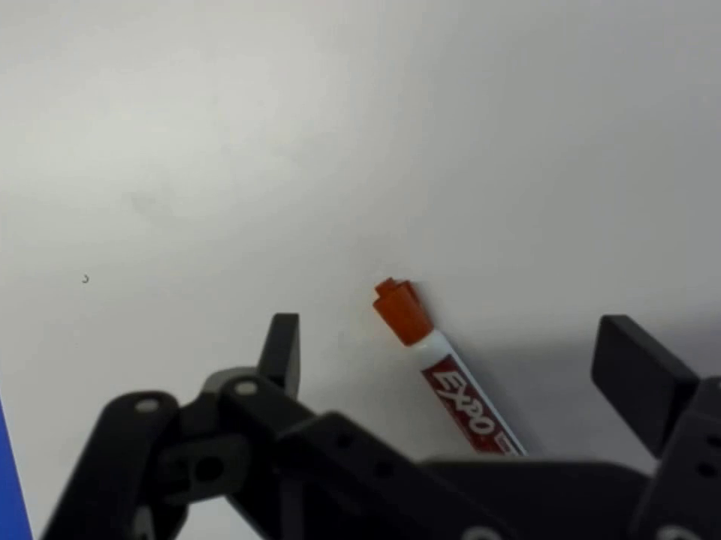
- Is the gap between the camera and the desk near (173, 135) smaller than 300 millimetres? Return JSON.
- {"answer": true}
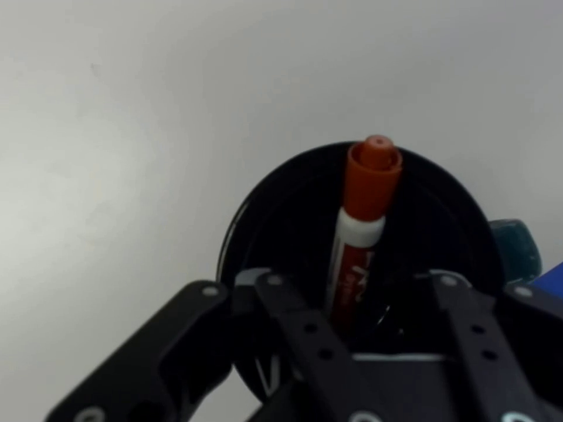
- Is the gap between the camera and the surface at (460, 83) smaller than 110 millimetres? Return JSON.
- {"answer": false}
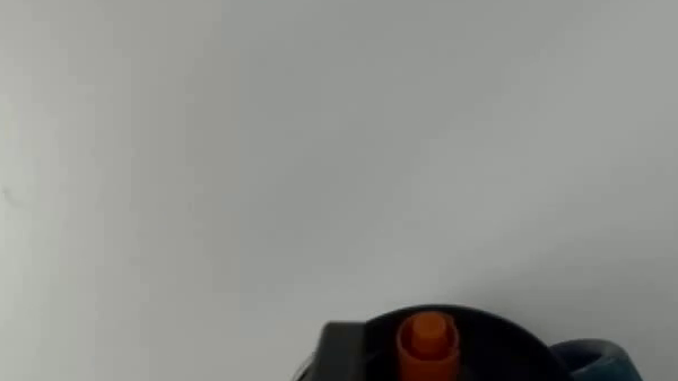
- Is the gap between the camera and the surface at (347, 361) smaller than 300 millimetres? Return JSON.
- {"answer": true}
